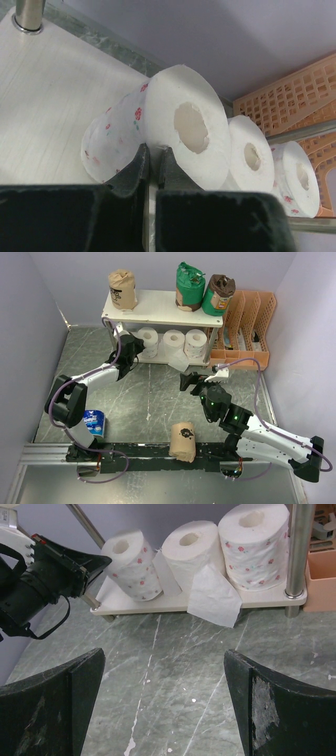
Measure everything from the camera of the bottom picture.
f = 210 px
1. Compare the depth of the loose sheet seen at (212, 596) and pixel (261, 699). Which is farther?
loose sheet seen at (212, 596)
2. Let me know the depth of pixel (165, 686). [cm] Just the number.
42.5
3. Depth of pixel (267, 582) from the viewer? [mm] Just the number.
363
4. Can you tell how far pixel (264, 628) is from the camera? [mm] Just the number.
410
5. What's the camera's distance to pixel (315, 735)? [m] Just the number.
0.062
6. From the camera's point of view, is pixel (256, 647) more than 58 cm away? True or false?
False.
